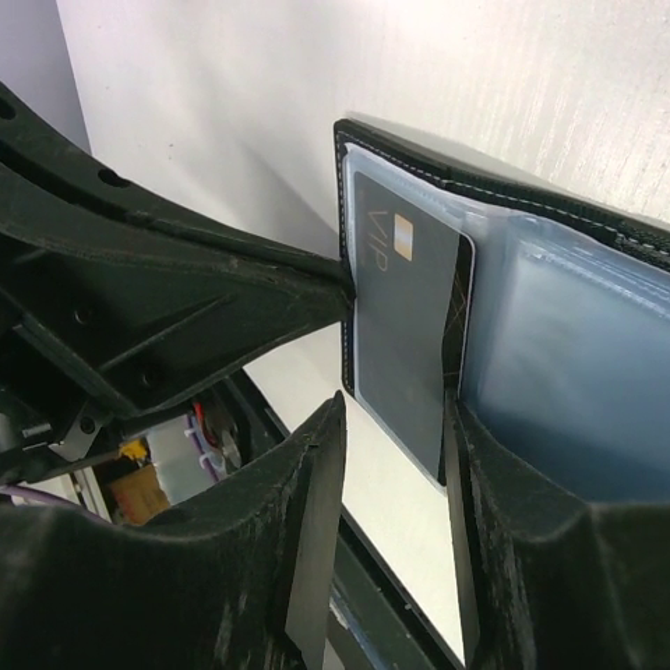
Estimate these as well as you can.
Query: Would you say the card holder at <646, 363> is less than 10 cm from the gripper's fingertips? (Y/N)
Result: Y.
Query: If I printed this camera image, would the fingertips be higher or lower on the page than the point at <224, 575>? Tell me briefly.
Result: In the camera image, the fingertips appear higher than the point at <224, 575>.
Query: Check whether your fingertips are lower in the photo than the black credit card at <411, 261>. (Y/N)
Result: Y.
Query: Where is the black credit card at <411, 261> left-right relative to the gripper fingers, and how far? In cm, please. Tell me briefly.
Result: 0.5 cm right, more or less.
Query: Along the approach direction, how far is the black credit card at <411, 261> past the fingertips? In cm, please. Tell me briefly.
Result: Looks like 2.9 cm.
